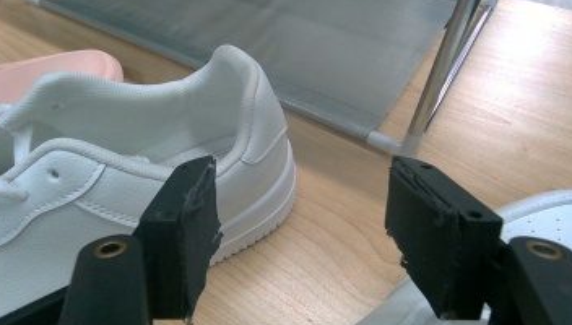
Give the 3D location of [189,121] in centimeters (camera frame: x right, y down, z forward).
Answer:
(-6.0, -2.6, 21.8)

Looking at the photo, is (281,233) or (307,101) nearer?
(281,233)

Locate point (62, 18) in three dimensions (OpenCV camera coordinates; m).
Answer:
(-0.259, -0.166, 0.395)

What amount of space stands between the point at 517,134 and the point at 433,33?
0.453ft

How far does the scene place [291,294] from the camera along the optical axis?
0.20 metres

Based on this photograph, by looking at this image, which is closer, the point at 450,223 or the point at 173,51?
the point at 450,223

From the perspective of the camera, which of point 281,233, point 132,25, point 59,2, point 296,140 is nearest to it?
point 281,233

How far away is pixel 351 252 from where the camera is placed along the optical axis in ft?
0.71

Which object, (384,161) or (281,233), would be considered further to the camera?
(384,161)

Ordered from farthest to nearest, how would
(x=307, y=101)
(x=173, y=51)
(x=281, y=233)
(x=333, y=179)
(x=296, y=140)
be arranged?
(x=173, y=51), (x=307, y=101), (x=296, y=140), (x=333, y=179), (x=281, y=233)

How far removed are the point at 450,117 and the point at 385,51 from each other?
0.10 meters

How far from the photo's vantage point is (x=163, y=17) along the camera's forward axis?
15.29 inches

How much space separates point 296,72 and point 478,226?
27.2 centimetres

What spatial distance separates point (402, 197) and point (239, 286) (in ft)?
0.46

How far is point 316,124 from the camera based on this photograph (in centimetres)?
28.4

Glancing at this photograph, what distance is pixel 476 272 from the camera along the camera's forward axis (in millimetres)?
73

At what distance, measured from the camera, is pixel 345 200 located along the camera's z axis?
0.24 m

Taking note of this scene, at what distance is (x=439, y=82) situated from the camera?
0.20m

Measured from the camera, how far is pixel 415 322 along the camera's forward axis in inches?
4.12

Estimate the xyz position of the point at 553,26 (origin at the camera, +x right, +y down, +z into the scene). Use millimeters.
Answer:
(271, -138, 367)

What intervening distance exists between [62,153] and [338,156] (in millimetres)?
181

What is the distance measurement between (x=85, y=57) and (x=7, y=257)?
0.695ft

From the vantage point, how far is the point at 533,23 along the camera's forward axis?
37.0 cm
